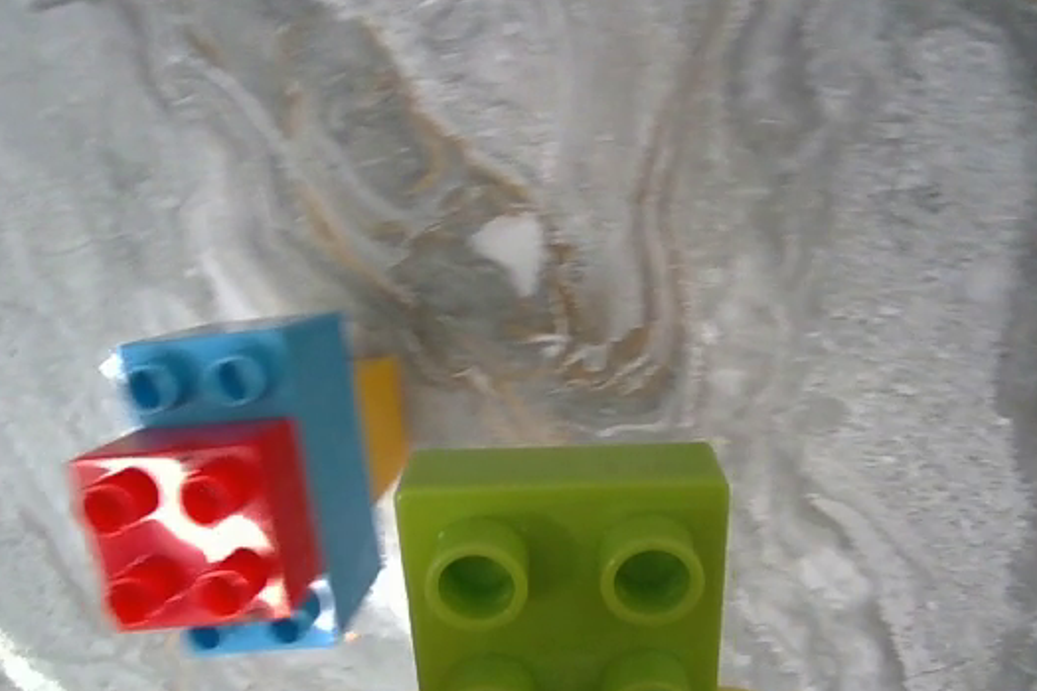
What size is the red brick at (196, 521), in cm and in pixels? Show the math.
Actual span: about 3.4 cm
Endpoints: (187, 429), (207, 625)
Span in pixels = sqrt((207 - 187)^2 + (625 - 429)^2) = 197 px
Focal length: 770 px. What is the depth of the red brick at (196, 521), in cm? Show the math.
Distance = focal length * actual span / span in pixels = 770 * 3.4 / 197 = 13.3 cm
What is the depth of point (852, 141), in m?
0.198
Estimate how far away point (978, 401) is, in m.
0.214
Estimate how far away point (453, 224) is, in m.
0.206
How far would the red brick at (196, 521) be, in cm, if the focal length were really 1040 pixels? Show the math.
Distance = focal length * actual span / span in pixels = 1040 * 3.4 / 197 = 17.9 cm
